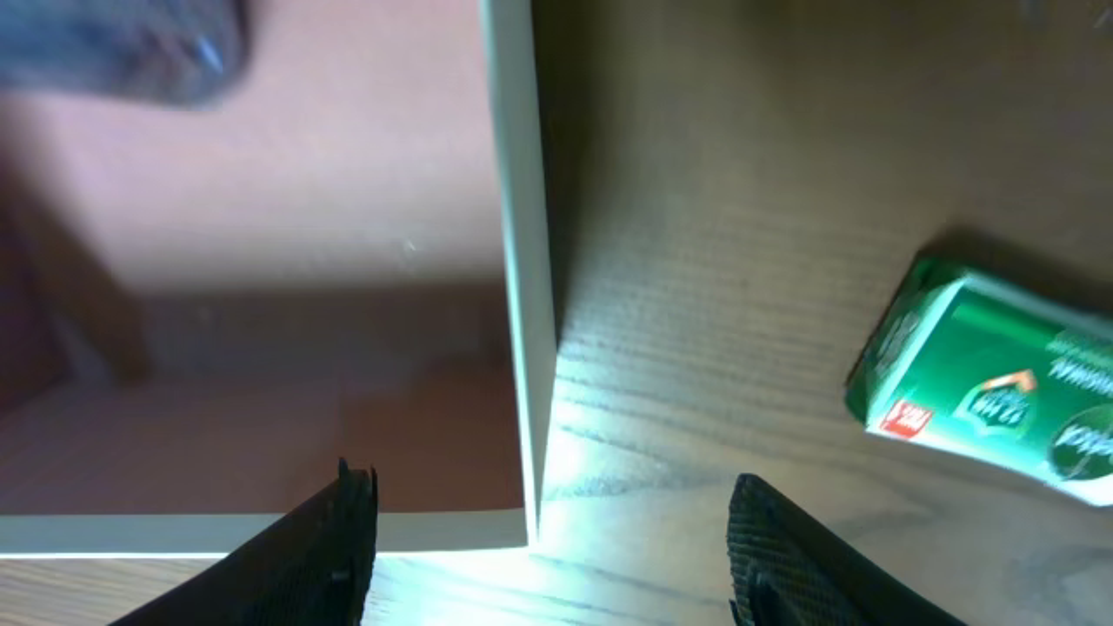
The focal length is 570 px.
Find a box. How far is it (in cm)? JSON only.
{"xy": [979, 383], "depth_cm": 16.6}
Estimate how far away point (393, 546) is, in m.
0.144
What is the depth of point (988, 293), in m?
0.161
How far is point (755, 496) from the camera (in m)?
0.084
